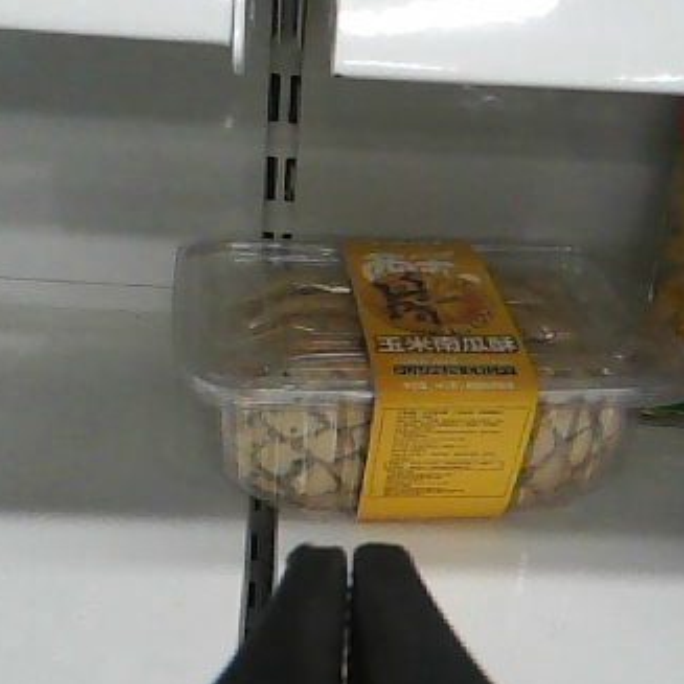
Is the yellow label less than 500 millimetres from the gripper's fingertips? Answer: yes
